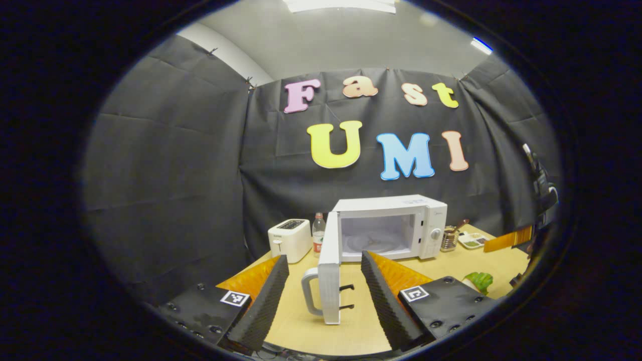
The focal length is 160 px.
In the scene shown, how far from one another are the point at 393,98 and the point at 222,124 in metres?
1.185

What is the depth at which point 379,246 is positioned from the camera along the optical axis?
2.064ft

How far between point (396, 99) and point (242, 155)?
3.897 feet

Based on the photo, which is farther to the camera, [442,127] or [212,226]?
[442,127]

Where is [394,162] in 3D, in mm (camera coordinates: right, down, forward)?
(451, -144, 891)

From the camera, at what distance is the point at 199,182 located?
27.00 inches

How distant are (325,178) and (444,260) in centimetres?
81.5

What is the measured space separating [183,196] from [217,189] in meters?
0.244

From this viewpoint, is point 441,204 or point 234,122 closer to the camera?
point 441,204

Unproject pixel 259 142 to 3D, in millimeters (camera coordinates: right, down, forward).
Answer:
(-424, -321, 1017)

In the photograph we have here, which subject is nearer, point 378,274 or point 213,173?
point 378,274

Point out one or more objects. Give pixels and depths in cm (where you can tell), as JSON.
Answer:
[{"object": "red label", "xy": [318, 246]}, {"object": "white two-slot toaster", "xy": [290, 239], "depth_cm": 61.1}]

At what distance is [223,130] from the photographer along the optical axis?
864 millimetres

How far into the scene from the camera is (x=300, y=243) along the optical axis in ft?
2.183

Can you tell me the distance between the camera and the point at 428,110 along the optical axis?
0.843 meters

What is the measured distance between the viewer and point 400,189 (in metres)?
0.879

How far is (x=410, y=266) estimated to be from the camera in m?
0.475

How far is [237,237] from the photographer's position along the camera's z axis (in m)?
0.895
